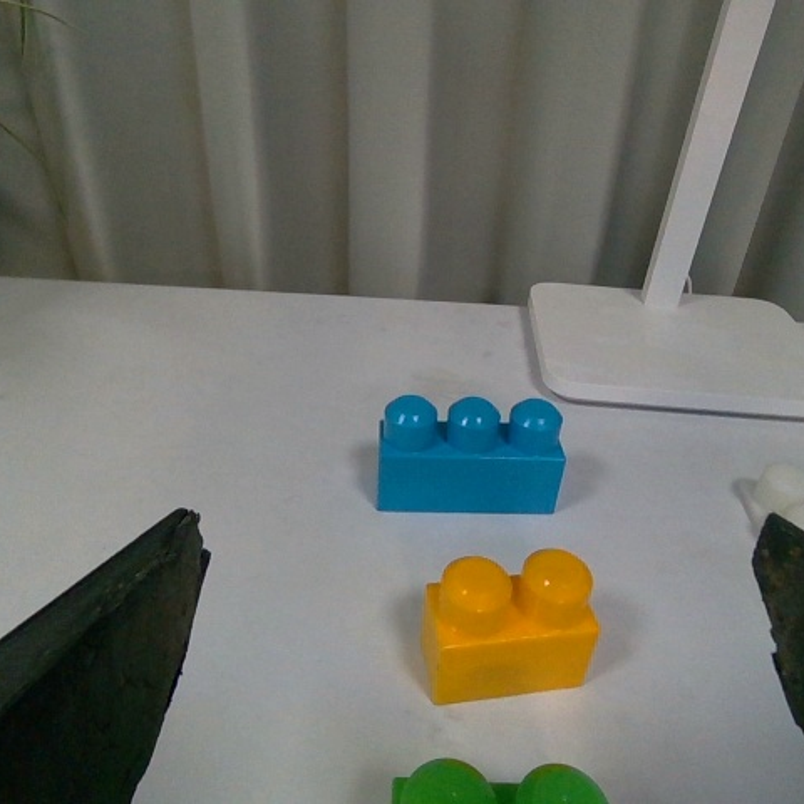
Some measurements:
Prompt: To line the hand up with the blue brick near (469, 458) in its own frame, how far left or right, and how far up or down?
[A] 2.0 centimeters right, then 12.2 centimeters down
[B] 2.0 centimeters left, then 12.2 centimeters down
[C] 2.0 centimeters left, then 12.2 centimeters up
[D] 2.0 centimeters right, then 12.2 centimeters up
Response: A

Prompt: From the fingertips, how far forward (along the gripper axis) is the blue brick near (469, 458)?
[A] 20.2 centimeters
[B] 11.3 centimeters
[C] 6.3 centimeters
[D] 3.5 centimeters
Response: A

